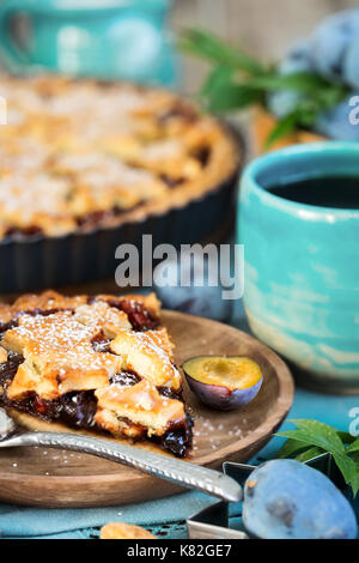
Seen from the camera, the green leaf seen at x=218, y=50 lies at a depth of 67.1 centimeters.
